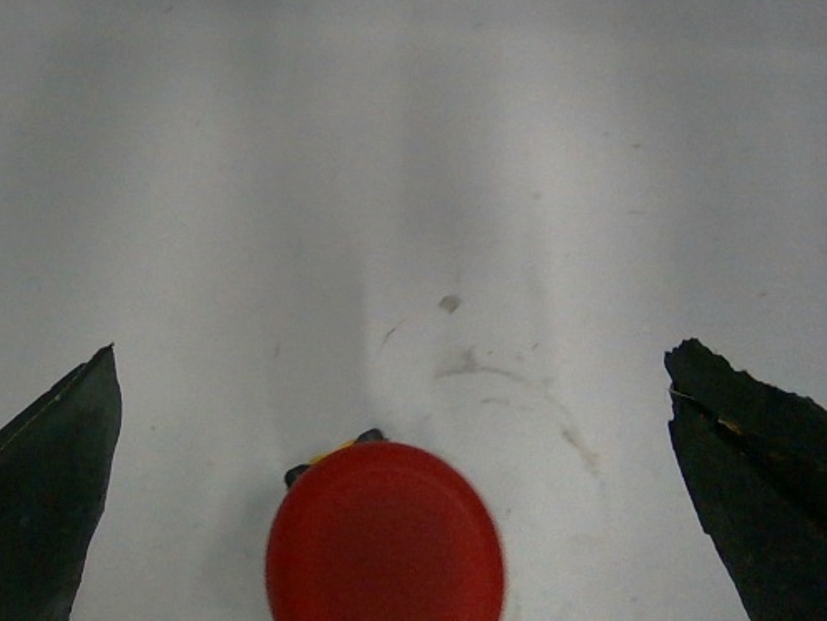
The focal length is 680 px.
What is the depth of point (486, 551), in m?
0.10
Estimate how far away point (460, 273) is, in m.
0.19
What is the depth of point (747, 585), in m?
0.09
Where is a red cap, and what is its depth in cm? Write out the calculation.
Position in the image: (386, 535)
Endpoints: (272, 525), (495, 525)
Span in the image = 495 - 272 = 223 px
Actual span ≈ 3.5 cm
Distance = focal length × actual span / span in the image = 680 × 3.5 / 223 = 10.7 cm
